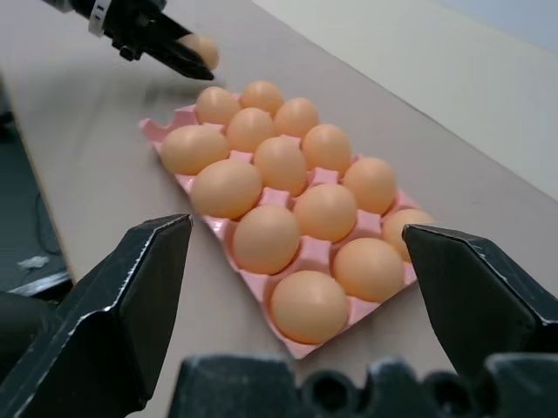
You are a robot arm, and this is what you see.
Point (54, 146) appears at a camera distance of 30 centimetres.
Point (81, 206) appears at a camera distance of 26 centimetres.
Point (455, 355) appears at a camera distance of 8 centimetres.
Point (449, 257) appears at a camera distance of 8 centimetres.
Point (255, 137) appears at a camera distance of 27 centimetres.
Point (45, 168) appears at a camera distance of 28 centimetres.
